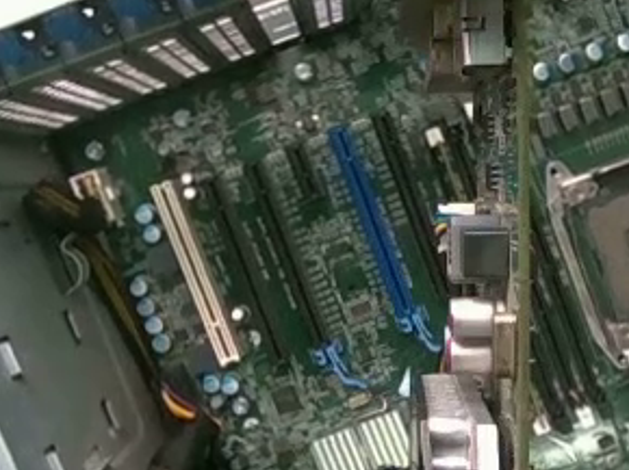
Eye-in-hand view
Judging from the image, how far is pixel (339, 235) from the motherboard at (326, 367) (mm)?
About 62 mm apart.
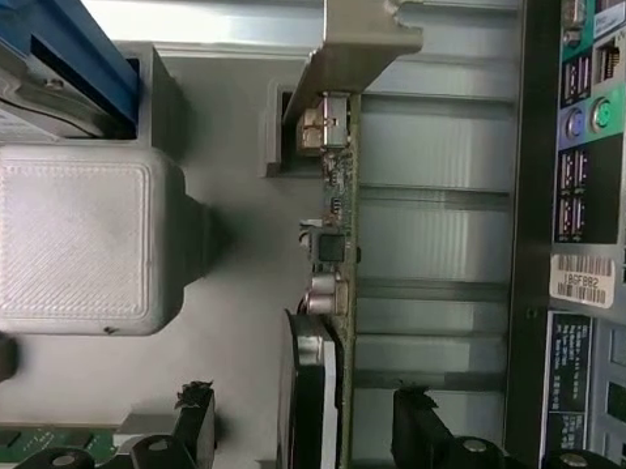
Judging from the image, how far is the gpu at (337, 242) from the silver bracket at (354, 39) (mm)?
About 62 mm apart.
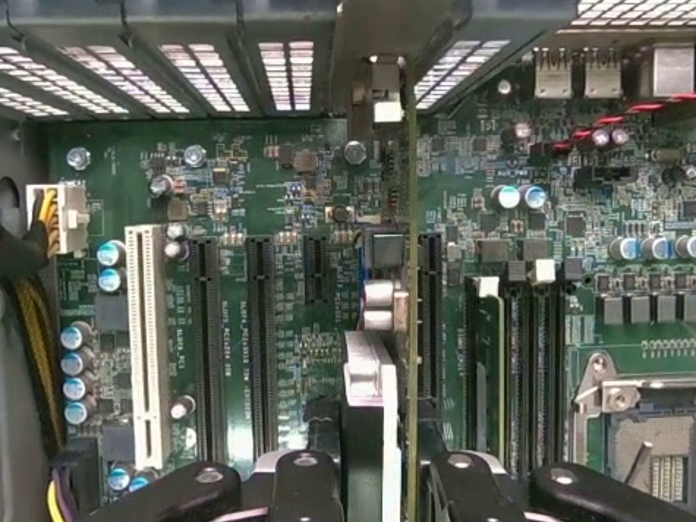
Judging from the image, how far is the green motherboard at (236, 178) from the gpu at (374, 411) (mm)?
About 114 mm apart.
